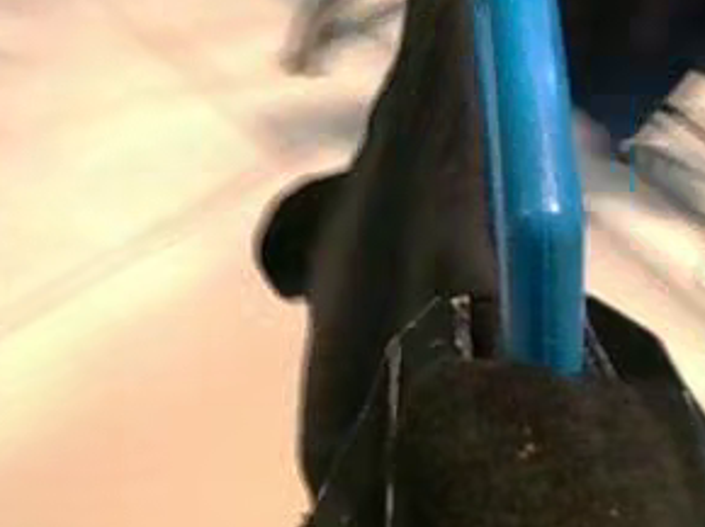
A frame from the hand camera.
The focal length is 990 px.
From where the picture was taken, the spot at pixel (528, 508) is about 7 centimeters away.
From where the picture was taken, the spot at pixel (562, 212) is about 8 centimeters away.
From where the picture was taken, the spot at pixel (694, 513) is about 7 centimeters away.
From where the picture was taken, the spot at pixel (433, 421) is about 7 centimeters away.
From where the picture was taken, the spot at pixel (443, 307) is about 9 centimeters away.
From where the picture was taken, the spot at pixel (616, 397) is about 7 centimeters away.
